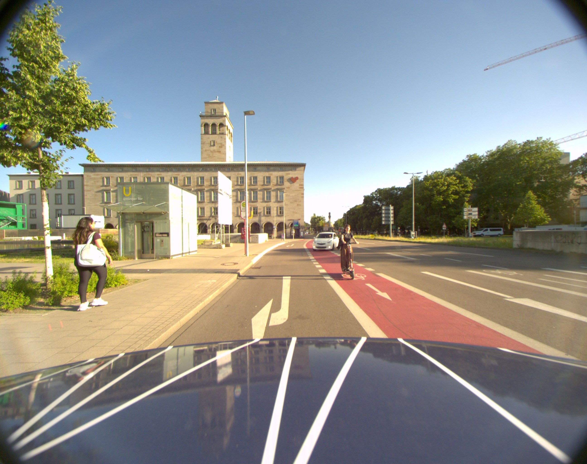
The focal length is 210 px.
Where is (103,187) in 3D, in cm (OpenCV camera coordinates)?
(-5100, -1236, 5505)

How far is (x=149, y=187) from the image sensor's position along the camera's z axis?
1124 centimetres

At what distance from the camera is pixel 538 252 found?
1105 cm

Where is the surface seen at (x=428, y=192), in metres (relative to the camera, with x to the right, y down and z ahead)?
(34.14, -10.75, 52.67)

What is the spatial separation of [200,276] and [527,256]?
15839 millimetres

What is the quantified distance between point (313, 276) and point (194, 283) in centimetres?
410

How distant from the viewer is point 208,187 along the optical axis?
55483 millimetres

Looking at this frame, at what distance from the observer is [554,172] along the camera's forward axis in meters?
50.4

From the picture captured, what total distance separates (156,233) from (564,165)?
291ft

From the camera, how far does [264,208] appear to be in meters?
55.9

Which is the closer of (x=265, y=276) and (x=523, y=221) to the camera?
(x=265, y=276)

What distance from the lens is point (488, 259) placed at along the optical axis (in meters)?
10.4

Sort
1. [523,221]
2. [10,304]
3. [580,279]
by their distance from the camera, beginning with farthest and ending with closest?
[523,221]
[580,279]
[10,304]

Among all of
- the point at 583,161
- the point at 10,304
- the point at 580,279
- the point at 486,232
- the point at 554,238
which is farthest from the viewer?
the point at 583,161

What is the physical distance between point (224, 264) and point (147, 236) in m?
6.07

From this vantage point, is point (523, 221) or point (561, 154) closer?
point (523, 221)

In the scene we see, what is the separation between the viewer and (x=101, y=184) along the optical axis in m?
55.0

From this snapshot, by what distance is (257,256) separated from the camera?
1285 cm

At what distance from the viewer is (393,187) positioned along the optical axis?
7261cm

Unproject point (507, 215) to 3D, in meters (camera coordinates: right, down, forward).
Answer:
(59.03, -5.26, 57.08)

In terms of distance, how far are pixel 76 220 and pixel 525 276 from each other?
66154 mm

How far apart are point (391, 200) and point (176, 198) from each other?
7323 cm
